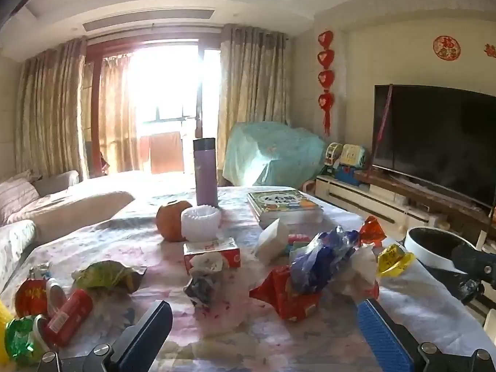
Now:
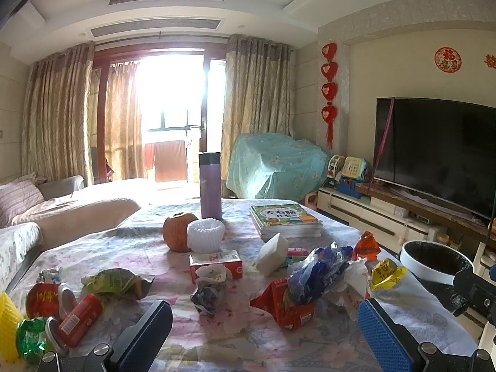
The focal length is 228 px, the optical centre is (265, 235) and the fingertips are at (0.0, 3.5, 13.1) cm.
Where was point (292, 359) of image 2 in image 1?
[297, 354]
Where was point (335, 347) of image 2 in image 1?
[344, 340]
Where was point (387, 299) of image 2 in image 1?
[395, 287]
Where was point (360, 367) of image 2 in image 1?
[372, 361]
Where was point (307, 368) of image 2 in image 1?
[313, 365]
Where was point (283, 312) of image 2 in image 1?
[286, 303]
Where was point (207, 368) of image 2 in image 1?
[203, 367]
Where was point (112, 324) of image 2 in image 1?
[102, 321]
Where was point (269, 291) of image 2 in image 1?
[270, 281]
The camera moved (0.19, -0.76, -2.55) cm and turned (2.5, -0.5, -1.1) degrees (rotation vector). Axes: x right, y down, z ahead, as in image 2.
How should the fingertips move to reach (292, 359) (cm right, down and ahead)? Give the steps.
Same point in image 1: (297, 354)
Lens distortion: too large to triangulate
Depth by eye ≈ 23.0 cm
Right of the camera ≈ 3.1 cm
Down from the camera ≈ 14.2 cm
From the fingertips = (right, down, depth) - fingertips = (3.1, 14.2, 23.0) - (0.0, 3.5, 13.1) = (3.1, 10.7, 9.9) cm
Is that point where the fingertips would close? no
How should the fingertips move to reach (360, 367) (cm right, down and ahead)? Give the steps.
Same point in image 1: (372, 361)
Lens distortion: large, but it mostly cancels out here
Without the rotation = (372, 361) rotated by (-2.5, 0.5, 1.1) degrees = (375, 377)
Parallax in x = 375 - 360 = 15 px
Pixels from centre = 375 - 265 = 110 px
Depth = (focal length * move right - pixels from centre * move ahead) / parallax = (228 * 0.19 - 110 * (-2.55)) / 15 = (43.32 - (-280.5)) / 15 = 323.82 / 15 = 21.6 cm
Right of the camera ≈ 11.2 cm
Down from the camera ≈ 15.5 cm
From the fingertips = (right, down, depth) - fingertips = (11.2, 15.5, 21.6) - (0.0, 3.5, 13.1) = (11.2, 12.0, 8.5) cm
Is that point where the fingertips would close? no
